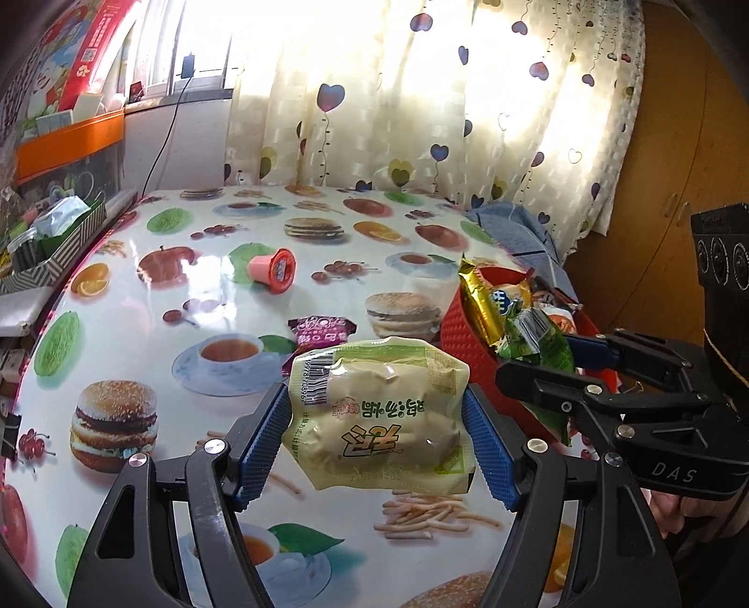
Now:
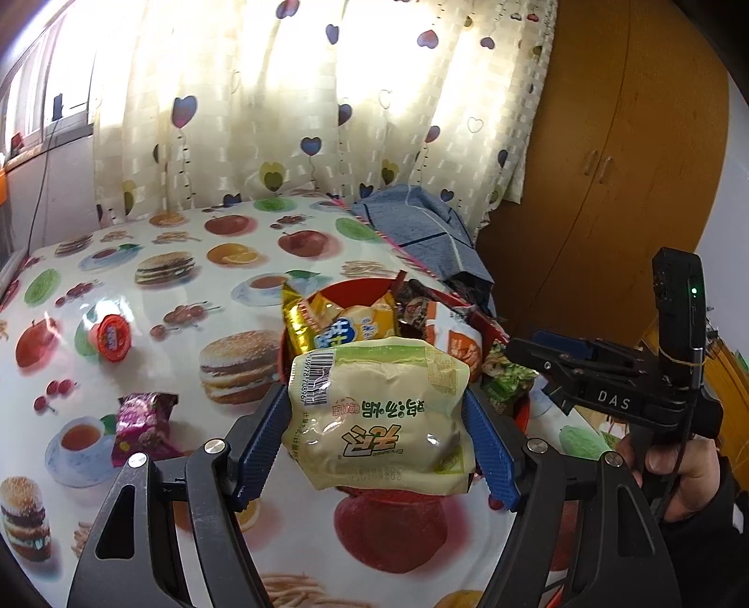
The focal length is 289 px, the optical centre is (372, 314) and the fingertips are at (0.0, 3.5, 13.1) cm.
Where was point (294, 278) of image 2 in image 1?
[435, 261]
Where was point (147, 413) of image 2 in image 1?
[337, 331]
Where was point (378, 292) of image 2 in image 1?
[516, 279]
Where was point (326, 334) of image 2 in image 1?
[490, 298]
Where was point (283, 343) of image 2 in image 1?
[459, 298]
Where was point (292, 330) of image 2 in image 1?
[467, 289]
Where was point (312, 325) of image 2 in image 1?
[486, 287]
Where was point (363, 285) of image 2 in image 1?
[502, 271]
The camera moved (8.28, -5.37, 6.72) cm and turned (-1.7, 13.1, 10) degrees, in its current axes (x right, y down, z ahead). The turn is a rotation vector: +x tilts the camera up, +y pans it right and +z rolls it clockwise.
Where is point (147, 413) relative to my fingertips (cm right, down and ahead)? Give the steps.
In image 1: (337, 331)
Lens distortion: too large to triangulate
Depth ≈ 14.6 cm
Right of the camera ≈ -15.7 cm
Down from the camera ≈ 6.9 cm
From the fingertips = (right, down, depth) − fingertips = (-15.7, 6.9, 14.6) − (0.0, 3.5, 13.1) = (-15.7, 3.4, 1.5) cm
Is that point where the fingertips would close? no
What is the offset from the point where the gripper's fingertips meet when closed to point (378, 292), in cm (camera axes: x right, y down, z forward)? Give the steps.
In image 1: (516, 279)
Lens distortion: too large to triangulate
Depth ≈ 30.5 cm
Right of the camera = (x − centre x) × depth ÷ focal length = (378 − 372) × 30.5 ÷ 289 = 0.6 cm
Down from the camera = (y − centre y) × depth ÷ focal length = (292 − 314) × 30.5 ÷ 289 = -2.3 cm
From the fingertips = (right, down, depth) − fingertips = (0.6, -2.3, 30.5) − (0.0, 3.5, 13.1) = (0.6, -5.8, 17.4) cm
Is that point where the fingertips would close? no
